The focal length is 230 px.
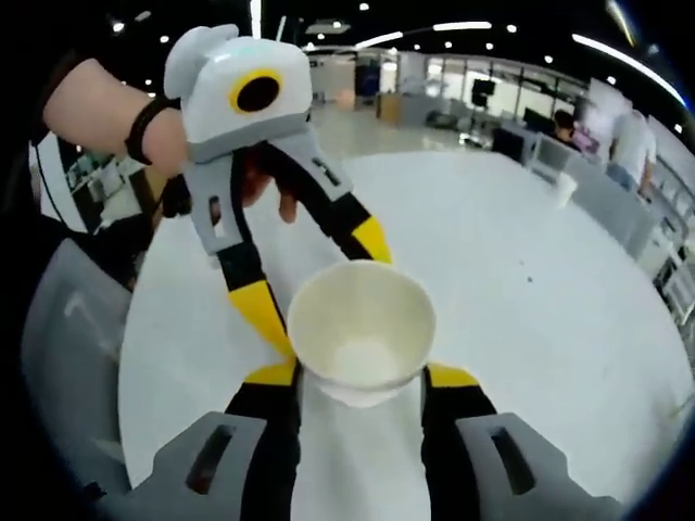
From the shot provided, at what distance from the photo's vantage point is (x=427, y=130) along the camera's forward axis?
4.21 m

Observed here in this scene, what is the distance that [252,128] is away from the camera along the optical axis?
0.338ft

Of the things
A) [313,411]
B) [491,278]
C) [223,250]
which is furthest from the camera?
[491,278]

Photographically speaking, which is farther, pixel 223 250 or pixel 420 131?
pixel 420 131

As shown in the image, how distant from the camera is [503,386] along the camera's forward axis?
17.2 cm

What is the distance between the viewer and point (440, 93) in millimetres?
3565

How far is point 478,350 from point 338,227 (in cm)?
18.6

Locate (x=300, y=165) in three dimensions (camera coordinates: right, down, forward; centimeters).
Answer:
(-3.7, -6.2, 13.1)

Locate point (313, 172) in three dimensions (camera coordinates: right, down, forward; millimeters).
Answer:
(-29, -57, 133)

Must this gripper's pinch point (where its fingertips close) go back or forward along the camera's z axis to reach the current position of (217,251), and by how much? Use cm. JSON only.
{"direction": "back", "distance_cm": 2.1}

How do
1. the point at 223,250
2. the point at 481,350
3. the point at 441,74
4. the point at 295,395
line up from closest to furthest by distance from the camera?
the point at 295,395 → the point at 223,250 → the point at 481,350 → the point at 441,74

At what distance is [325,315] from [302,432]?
113 mm

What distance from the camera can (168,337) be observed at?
0.651 feet

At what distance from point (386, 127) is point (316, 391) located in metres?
5.04

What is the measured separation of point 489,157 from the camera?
0.71m

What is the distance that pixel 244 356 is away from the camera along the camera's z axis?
196mm

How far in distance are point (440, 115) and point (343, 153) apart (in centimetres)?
258.8

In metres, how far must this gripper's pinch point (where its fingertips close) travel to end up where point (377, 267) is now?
0.05

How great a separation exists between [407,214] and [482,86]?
184.47 inches

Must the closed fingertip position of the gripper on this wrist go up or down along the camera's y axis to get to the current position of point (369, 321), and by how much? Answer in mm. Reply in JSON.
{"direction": "up", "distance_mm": 19}

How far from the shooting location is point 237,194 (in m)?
0.12

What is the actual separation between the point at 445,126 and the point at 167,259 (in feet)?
16.93

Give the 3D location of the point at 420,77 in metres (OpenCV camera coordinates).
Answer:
(1.244, -3.823, 3.438)

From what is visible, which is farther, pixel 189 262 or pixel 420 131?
pixel 420 131

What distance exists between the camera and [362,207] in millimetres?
141

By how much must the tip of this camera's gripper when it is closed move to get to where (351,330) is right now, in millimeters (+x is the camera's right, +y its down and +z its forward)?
(-17, -13, 15)

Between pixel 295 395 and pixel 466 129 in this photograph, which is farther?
pixel 466 129
